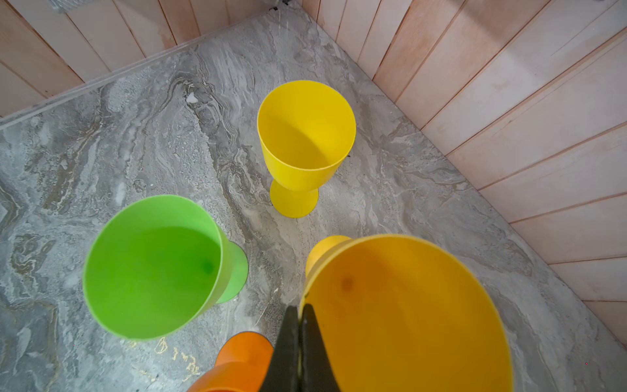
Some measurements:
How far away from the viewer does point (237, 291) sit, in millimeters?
Measured from the camera, point (237, 291) is 285 mm away.
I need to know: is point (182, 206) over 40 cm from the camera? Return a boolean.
False
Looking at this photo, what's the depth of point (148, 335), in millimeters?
From where the picture was taken, point (148, 335) is about 129 mm away.
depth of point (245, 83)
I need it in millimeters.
The distance between the lens and point (245, 83) is 397 mm.
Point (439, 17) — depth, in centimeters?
Seen from the camera, point (439, 17) lies at a depth of 31.3 cm.
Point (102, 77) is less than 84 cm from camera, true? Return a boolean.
True
